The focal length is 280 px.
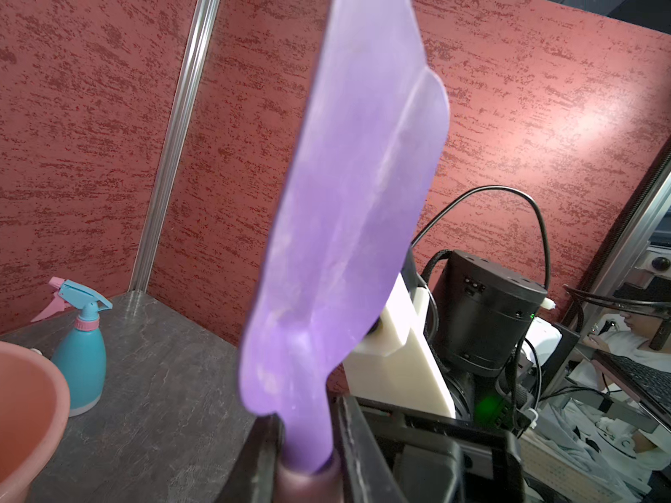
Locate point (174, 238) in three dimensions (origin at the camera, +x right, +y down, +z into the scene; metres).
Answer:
(-0.466, -0.035, 0.778)

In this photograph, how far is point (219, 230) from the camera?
754mm

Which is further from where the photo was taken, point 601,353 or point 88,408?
point 601,353

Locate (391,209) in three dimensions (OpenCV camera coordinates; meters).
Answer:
(0.017, -0.012, 0.090)

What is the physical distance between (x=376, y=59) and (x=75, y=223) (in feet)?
2.491

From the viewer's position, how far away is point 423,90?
0.264ft

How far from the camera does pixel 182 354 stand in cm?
64.9

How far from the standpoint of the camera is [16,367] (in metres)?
0.286

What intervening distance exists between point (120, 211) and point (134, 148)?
0.153m

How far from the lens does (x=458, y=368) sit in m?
0.188

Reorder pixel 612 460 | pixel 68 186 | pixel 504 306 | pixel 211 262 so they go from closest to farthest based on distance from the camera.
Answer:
pixel 504 306
pixel 68 186
pixel 211 262
pixel 612 460

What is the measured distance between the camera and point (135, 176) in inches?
26.03

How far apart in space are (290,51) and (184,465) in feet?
2.667

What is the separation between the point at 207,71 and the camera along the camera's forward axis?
2.284 feet

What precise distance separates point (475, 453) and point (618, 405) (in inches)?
29.75

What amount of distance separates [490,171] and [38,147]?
867 millimetres

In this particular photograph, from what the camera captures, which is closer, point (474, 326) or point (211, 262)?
point (474, 326)

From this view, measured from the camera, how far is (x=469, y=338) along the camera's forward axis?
18.2 centimetres

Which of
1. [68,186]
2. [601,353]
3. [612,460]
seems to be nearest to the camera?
[68,186]

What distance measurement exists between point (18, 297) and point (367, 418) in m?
0.745

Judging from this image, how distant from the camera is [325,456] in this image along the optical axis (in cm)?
7.4

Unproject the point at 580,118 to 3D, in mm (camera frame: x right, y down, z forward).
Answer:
(478, -245, 606)
